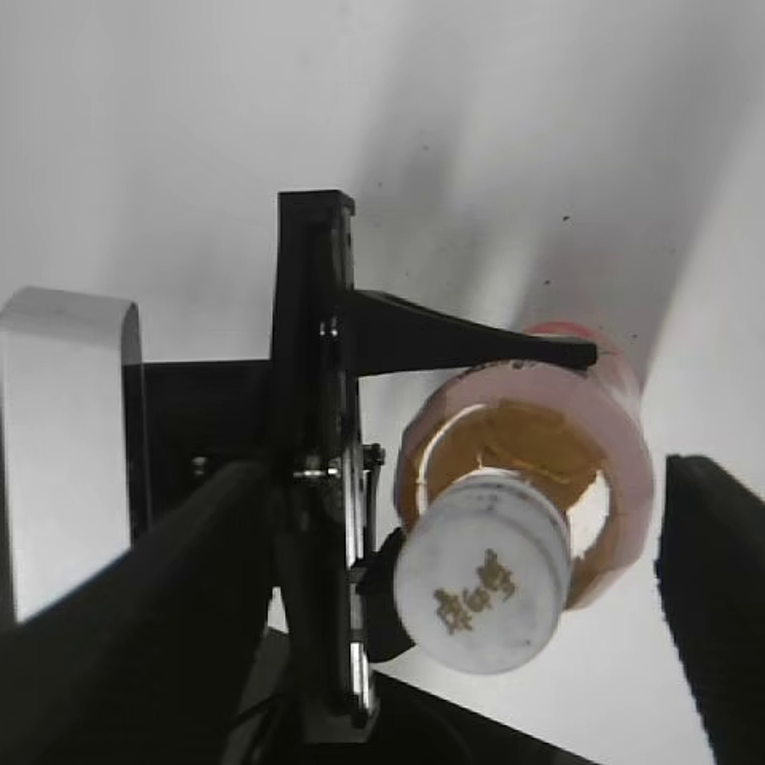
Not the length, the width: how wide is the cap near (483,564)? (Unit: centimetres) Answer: ~2.8 centimetres
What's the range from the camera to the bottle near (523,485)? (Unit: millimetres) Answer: ~142 millimetres
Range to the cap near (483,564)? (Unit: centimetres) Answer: ~12.8 centimetres
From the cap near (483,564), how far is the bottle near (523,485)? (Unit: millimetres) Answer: ~19 millimetres
